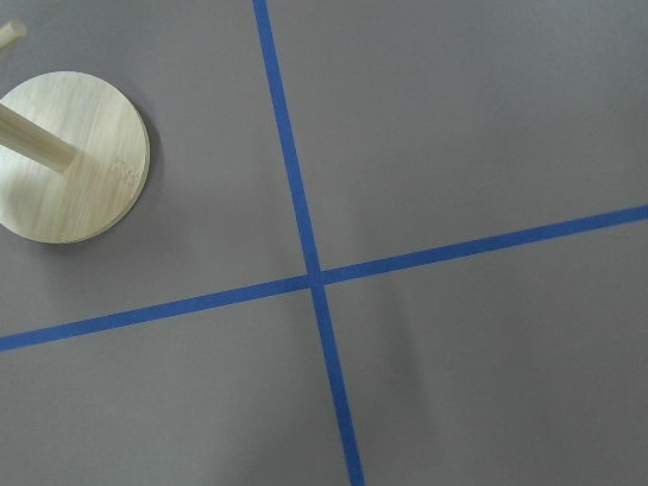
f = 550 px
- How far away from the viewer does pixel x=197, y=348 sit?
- 39.6cm.
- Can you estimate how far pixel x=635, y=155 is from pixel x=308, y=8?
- I get 26.4cm.
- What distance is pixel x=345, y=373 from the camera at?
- About 38.9cm.
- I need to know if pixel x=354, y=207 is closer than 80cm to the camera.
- Yes.
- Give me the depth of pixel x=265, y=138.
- Around 41.0cm.
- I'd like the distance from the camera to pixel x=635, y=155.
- Looks like 39.7cm.
